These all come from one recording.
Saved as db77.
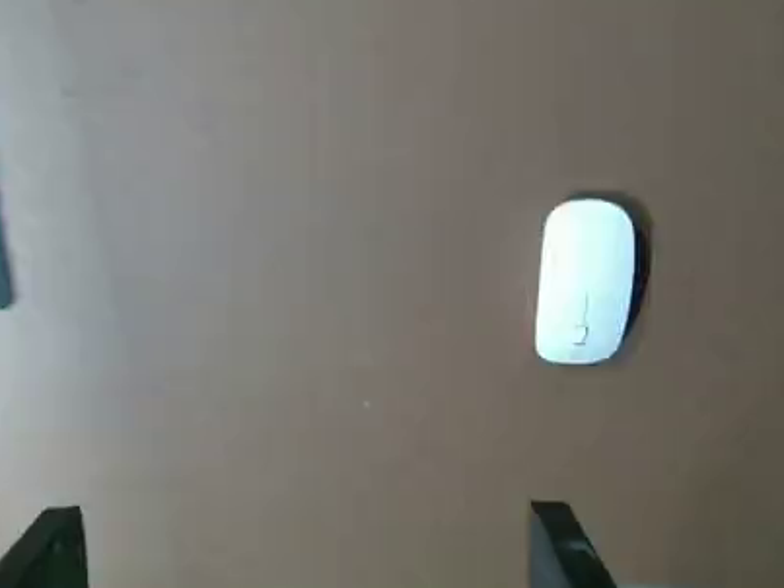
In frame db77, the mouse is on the right.
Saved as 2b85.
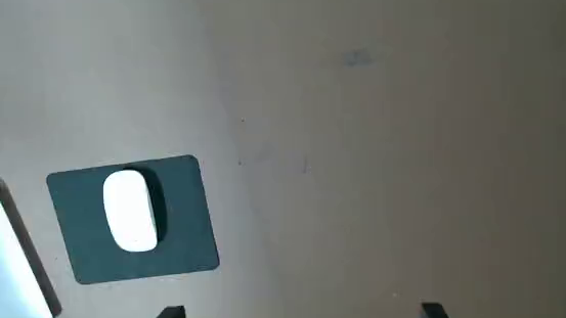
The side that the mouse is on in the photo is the left.
